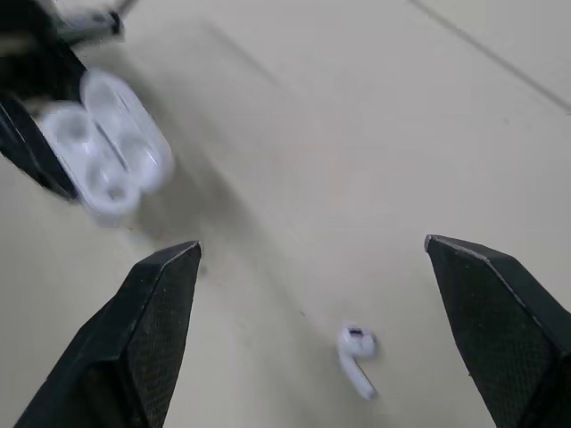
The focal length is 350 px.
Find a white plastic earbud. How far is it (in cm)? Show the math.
Location: (355, 342)
Opposite edges: (356, 327), (357, 389)
Apparent size = √((357 − 356)² + (389 − 327)²) = 62 px
Actual size ≈ 2.6 cm
Depth = focal length × actual size ÷ apparent size = 350 × 2.6 ÷ 62 = 14.7 cm
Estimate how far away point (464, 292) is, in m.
0.082
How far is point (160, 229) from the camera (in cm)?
19.5
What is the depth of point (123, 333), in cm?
5.9
